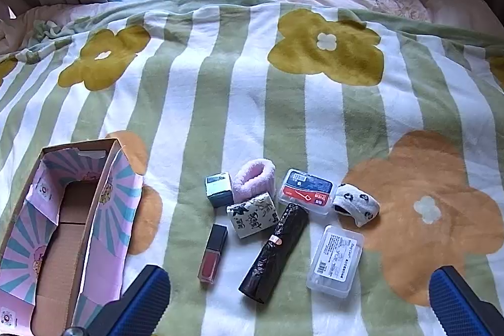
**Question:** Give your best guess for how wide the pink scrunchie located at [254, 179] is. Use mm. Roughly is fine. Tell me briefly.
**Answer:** 61 mm wide.

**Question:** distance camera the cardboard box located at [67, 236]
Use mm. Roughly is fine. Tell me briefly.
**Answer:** Roughly 398 mm.

